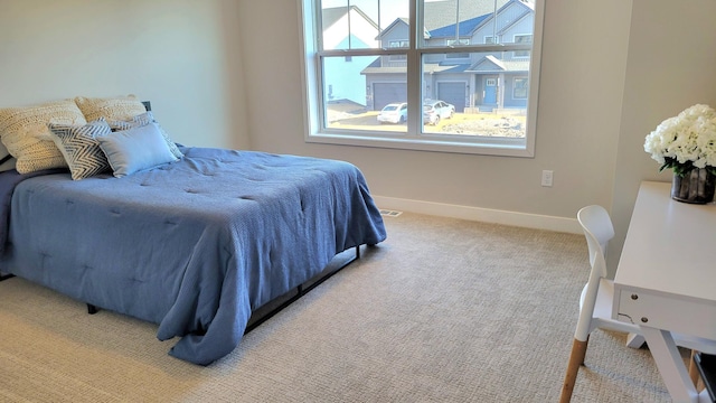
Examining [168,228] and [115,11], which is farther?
[115,11]

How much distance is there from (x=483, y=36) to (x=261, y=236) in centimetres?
240

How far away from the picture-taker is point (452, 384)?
2.04 m

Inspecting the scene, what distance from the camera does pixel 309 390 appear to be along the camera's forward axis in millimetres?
2031

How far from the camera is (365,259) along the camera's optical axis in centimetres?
331

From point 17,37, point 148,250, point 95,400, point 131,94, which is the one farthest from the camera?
point 131,94

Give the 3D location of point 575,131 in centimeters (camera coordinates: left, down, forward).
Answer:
(-150, -48, 353)

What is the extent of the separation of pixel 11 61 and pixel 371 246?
99.4 inches

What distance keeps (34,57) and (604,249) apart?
3429 millimetres

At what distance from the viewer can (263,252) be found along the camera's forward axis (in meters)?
2.44

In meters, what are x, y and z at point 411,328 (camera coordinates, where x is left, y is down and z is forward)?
(-0.26, 0.61, 2.46)

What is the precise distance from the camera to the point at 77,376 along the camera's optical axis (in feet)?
7.02

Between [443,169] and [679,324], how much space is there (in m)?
2.83

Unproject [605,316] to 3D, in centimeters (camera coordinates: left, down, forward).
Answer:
(-87, 40, 179)

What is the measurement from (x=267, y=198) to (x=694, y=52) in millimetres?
2001

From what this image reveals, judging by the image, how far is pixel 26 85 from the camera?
10.5ft

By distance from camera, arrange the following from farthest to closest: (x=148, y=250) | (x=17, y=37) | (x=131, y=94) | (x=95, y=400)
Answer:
(x=131, y=94), (x=17, y=37), (x=148, y=250), (x=95, y=400)

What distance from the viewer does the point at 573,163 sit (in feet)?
11.8

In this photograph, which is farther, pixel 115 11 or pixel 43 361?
pixel 115 11

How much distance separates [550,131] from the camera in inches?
142

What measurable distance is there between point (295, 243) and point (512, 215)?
6.33 ft

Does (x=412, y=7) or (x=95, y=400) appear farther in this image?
(x=412, y=7)

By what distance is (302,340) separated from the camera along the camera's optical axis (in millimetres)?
2387
